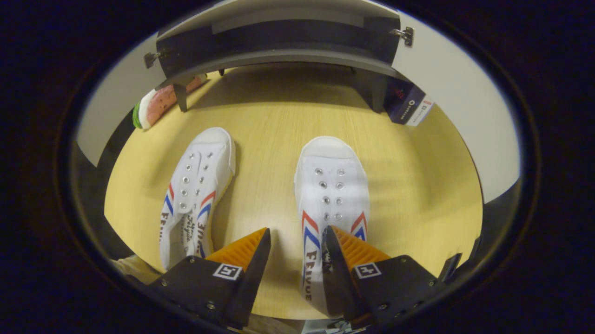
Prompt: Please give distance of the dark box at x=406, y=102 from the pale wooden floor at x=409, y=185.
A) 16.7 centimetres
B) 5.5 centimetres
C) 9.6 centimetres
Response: A)

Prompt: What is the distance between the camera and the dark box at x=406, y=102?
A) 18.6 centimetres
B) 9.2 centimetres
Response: A)

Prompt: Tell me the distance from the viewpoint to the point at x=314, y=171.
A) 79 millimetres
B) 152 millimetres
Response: B)

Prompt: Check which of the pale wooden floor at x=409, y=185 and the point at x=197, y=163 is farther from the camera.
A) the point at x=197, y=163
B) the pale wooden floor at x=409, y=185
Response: B)

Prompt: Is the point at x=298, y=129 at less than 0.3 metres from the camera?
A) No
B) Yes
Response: B)

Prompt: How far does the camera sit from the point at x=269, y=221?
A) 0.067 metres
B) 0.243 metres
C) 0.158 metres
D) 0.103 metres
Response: C)

